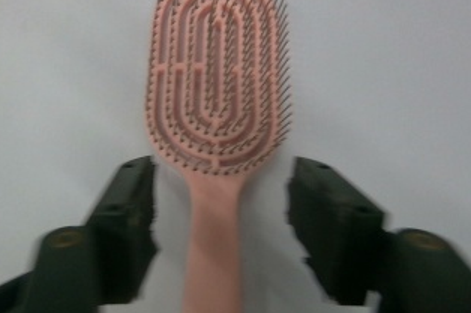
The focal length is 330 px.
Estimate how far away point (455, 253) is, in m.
0.064
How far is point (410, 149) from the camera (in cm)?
17.9
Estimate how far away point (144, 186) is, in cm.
9.2
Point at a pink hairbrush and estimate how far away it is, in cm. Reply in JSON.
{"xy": [218, 95], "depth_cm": 16.4}
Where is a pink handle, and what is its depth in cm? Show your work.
Pixel: (213, 310)
Opposite edges: (188, 262), (239, 262)
Apparent size = 239 - 188 = 51 px
True size ≈ 2.2 cm
Depth = focal length * true size / apparent size = 330 * 2.2 / 51 = 14.2 cm
